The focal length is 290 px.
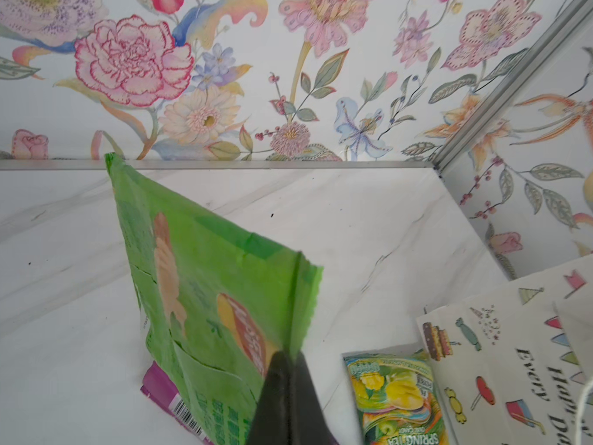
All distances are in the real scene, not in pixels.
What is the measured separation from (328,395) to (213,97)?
1.518 ft

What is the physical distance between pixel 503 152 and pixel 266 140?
1.845 ft

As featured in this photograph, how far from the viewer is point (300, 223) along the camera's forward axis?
546 millimetres

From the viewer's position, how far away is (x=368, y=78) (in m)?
0.560

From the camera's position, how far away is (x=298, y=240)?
52.4 cm

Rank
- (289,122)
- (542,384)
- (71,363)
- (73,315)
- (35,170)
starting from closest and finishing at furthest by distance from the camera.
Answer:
(542,384)
(71,363)
(73,315)
(35,170)
(289,122)

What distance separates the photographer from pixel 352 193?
0.632 meters

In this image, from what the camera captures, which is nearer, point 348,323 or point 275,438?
point 275,438

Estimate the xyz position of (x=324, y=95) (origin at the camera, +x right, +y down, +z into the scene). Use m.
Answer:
(0.055, -0.232, 0.560)

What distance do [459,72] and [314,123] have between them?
1.064ft

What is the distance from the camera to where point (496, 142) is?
710 mm

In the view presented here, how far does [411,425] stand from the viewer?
1.276ft

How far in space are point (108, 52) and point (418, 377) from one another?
23.68 inches

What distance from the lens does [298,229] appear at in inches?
21.21

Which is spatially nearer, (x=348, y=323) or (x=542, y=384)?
(x=542, y=384)

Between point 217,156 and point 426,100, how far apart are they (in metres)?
0.480

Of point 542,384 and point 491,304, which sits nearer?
point 542,384

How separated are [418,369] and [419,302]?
130mm

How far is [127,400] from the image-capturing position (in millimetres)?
336

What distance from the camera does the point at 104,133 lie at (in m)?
0.473

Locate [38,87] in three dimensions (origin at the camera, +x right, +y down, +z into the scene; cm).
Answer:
(-36.1, -17.7, 39.1)

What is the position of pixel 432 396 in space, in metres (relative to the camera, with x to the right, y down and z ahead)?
(0.184, 0.220, 0.416)

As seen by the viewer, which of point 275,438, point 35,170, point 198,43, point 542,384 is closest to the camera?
point 275,438
